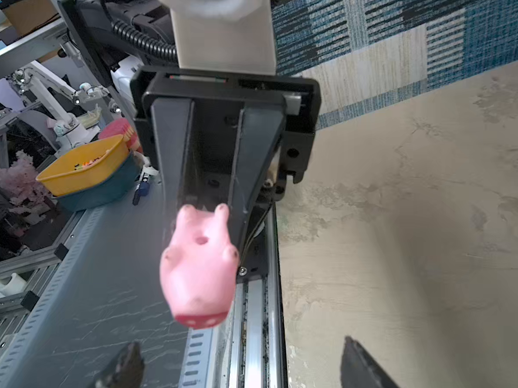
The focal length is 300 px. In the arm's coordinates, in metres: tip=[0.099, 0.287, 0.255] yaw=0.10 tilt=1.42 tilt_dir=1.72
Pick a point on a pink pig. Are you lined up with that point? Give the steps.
Pink pig: at (198, 264)
Spot straight below the gripper: below the image
Gap right in the image ≈ -0.006 m
Gap up in the image ≈ 0.022 m
Image right, in the arm's axes = (cos(yaw), sin(yaw)) = (cos(0.10), sin(0.10)) = (0.995, 0.100)
Image up, in the arm's axes = (-sin(yaw), cos(yaw)) = (-0.100, 0.995)
Move = gap right × image right + gap up × image up = -0.006 × (0.995, 0.100) + 0.022 × (-0.100, 0.995) = (-0.008, 0.021) m
Target = tip + move = (0.099, 0.287) + (-0.008, 0.021) = (0.091, 0.308) m
Distance to move = √((-0.008)² + 0.021²) = 0.022 m
Lined up (within 0.02 m)? 0.022 ≥ 0.02, so no
